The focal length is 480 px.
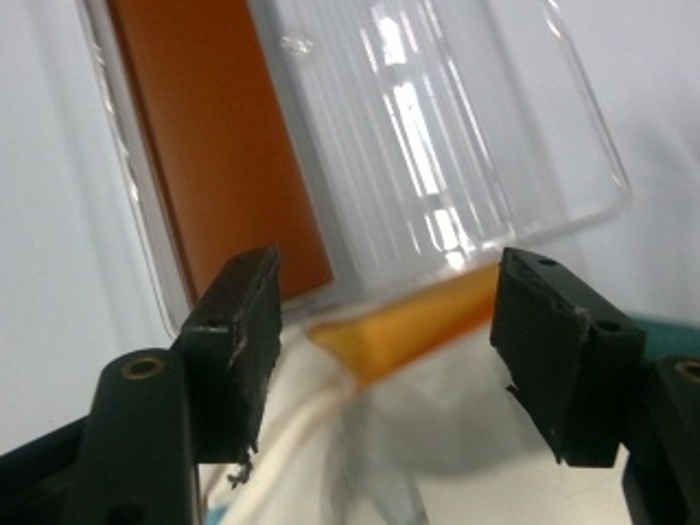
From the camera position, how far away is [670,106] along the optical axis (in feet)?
0.872

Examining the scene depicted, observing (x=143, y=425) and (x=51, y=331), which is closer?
(x=143, y=425)

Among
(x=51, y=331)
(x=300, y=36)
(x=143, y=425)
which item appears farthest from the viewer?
(x=300, y=36)

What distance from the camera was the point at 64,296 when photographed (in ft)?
0.676

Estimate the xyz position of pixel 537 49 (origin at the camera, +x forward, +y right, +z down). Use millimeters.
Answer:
(260, 102, -116)

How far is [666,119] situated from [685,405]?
26.1 cm

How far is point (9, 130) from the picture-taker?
0.699 feet

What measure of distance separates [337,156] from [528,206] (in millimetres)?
101

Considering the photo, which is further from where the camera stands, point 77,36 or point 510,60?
point 510,60

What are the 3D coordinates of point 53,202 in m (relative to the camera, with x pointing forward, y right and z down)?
(0.211, -0.134, -0.027)

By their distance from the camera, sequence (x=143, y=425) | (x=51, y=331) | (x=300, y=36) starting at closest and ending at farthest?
(x=143, y=425) → (x=51, y=331) → (x=300, y=36)

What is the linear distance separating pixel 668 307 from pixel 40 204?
12.20 inches

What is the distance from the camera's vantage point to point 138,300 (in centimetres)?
21.0

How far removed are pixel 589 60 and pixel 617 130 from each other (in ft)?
0.139

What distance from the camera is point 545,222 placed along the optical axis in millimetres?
246

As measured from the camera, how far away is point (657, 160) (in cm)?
25.9

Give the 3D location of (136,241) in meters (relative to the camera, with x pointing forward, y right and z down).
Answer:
(0.214, -0.097, -0.009)

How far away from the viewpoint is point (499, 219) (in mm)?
242

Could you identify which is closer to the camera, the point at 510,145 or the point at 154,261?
the point at 154,261

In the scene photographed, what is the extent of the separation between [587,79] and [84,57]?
26.0 cm

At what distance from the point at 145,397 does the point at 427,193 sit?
19.5 centimetres

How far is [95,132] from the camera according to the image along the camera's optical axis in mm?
218

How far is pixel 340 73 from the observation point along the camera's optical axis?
0.791 feet
